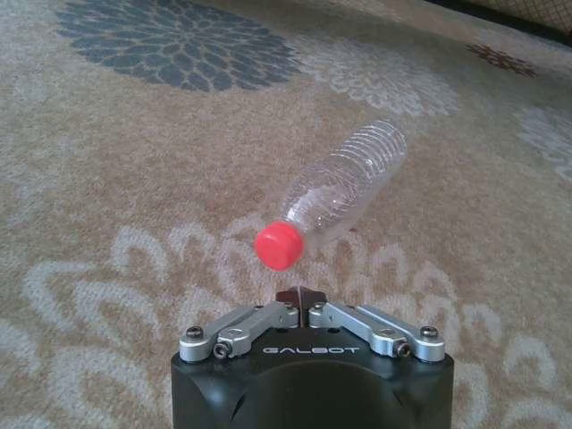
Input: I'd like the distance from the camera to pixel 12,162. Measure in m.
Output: 0.287 metres.
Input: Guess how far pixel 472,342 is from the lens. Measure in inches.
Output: 10.6 inches.
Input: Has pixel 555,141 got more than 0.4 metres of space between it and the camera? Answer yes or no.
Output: Yes.
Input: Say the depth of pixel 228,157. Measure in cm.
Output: 36.9 centimetres.
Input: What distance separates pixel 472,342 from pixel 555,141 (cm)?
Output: 55.3 centimetres.
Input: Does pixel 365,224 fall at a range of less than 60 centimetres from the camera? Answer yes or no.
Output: Yes.
